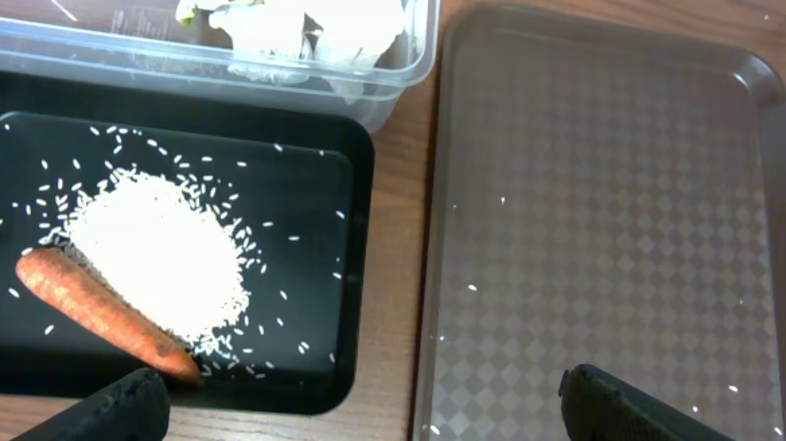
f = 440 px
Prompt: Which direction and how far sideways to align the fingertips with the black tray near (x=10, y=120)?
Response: left: 242 mm

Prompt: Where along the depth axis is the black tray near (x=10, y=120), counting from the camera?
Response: 297 mm

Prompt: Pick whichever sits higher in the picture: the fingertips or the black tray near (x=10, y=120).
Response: the black tray near (x=10, y=120)

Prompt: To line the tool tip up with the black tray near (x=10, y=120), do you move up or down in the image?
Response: up

